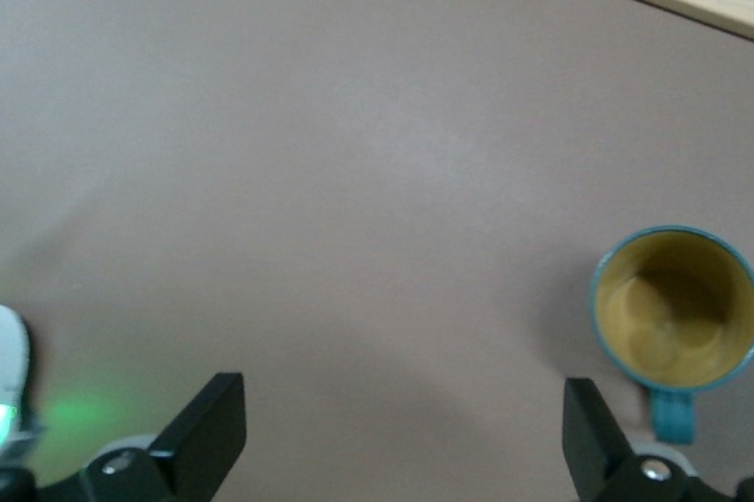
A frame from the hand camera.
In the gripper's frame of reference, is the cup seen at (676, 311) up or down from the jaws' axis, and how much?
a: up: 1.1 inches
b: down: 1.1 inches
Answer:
b
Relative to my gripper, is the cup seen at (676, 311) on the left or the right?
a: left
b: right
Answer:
b
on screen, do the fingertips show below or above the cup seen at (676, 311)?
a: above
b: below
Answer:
b
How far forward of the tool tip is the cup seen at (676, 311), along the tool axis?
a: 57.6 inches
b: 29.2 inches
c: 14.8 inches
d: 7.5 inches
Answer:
d
